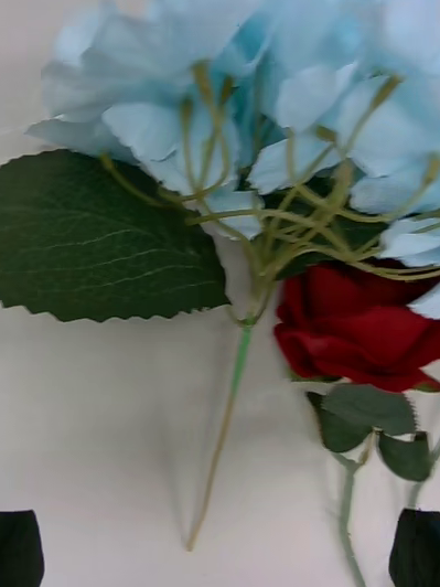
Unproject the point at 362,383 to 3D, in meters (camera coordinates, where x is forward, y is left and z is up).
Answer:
(0.181, -0.060, -0.038)

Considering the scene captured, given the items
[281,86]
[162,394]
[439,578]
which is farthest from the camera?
[162,394]

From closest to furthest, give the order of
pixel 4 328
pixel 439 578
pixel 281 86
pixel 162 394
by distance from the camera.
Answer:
pixel 439 578 < pixel 281 86 < pixel 4 328 < pixel 162 394

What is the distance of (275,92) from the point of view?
0.381 feet

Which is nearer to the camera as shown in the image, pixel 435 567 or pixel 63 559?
pixel 435 567

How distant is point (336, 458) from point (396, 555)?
0.552 feet

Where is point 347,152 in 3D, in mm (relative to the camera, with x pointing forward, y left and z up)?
(124, -36, 40)

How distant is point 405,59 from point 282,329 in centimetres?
13.1

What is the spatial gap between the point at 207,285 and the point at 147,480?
13.4cm

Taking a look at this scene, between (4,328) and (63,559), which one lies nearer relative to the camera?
(4,328)

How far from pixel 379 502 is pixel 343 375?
0.599ft

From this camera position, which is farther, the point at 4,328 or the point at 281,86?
the point at 4,328

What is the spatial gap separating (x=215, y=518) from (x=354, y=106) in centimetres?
23.0

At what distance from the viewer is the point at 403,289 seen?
176 mm

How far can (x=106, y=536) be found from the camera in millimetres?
225

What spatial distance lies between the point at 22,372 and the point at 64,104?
11.2cm

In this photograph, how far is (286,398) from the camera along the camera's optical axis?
241mm

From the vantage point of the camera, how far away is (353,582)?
328 millimetres

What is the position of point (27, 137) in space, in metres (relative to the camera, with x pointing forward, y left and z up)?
(0.157, 0.069, 0.056)

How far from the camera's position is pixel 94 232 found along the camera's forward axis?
13.2cm

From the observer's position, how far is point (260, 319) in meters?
0.218

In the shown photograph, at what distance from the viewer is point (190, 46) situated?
10.5 centimetres

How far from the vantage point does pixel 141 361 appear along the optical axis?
0.659ft
